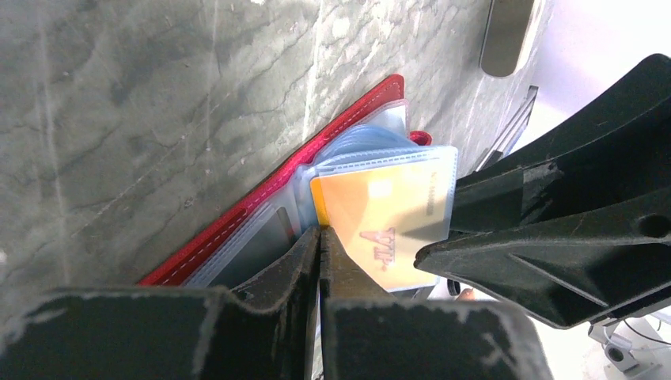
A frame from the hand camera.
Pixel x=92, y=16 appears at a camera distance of 2.6 inches.
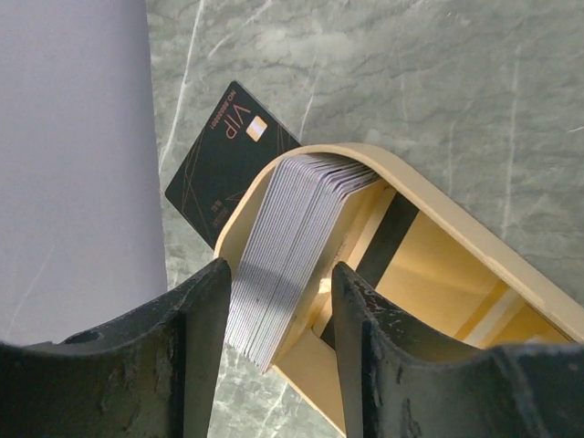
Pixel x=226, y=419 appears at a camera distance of 10.5 inches.
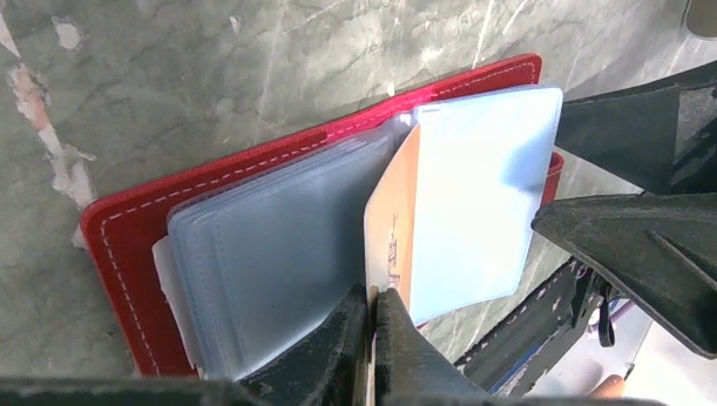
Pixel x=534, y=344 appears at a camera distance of 13.5 inches.
